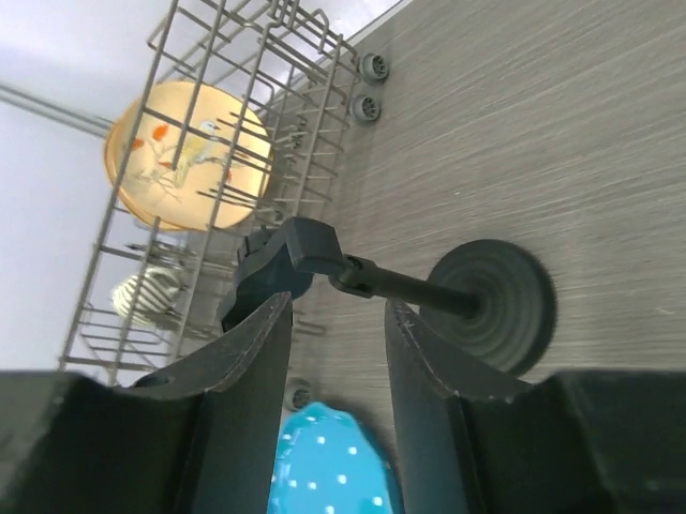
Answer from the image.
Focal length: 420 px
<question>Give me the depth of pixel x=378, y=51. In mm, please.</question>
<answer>~516 millimetres</answer>
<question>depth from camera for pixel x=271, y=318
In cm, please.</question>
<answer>~11.6 centimetres</answer>
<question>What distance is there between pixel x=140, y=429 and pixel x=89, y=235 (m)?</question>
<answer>~0.926 metres</answer>
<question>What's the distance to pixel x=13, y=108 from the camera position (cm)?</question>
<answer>~77.7 centimetres</answer>
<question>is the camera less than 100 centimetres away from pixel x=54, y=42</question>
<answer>Yep</answer>
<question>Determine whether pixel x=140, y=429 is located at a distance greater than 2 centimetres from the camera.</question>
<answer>Yep</answer>
